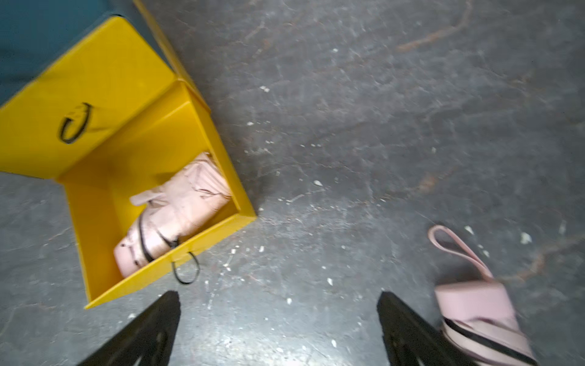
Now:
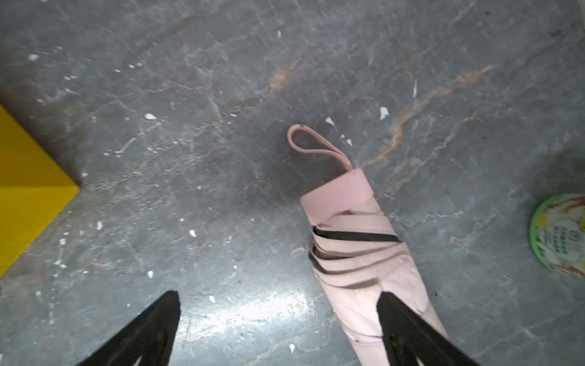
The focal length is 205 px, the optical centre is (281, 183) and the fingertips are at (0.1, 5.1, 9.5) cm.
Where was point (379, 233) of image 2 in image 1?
[522, 353]
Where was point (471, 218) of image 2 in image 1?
out of view
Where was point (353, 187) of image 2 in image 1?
[496, 300]
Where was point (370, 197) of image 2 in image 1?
[512, 315]
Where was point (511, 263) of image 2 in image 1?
out of view
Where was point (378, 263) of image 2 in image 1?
out of view
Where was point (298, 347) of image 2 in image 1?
out of view
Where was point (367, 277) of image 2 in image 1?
out of view
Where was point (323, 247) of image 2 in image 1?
[458, 343]
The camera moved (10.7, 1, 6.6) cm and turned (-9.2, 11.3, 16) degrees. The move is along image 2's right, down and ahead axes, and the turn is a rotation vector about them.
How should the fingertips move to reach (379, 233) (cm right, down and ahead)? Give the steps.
Match in image 1: (522, 353)
Lens distortion: small
With the camera's turn undone = (522, 353) rotated by (9.2, -11.3, -16) degrees = (453, 232)
Disparity in x = 453 − 379 = 74 px
Pixels from centre = 453 − 281 = 172 px
Depth = (focal length × move right − pixels from centre × move ahead) ÷ disparity = (205 × 10.7 − 172 × 6.6) ÷ 74 = (2193.5 − 1135.2) ÷ 74 = 1058.3 ÷ 74 = 14.3 cm
Right of the camera ≈ 6.8 cm
Down from the camera ≈ 3.2 cm
Offset = (right, down, depth) − fingertips = (6.8, 3.2, 14.3) − (0.1, 5.1, 9.5) = (6.7, -1.9, 4.8) cm
Would closing now pinch that exact spot? no
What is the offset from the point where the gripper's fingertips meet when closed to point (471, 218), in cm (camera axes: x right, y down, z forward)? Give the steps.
Match in image 1: out of view, so can't triangulate
Estimated depth ≈ 17.8 cm
Right of the camera ≈ 16.6 cm
Down from the camera ≈ 2.9 cm
Offset = (right, down, depth) − fingertips = (16.6, 2.9, 17.8) − (0.1, 5.1, 9.5) = (16.5, -2.2, 8.3) cm
Would closing now pinch that exact spot? no
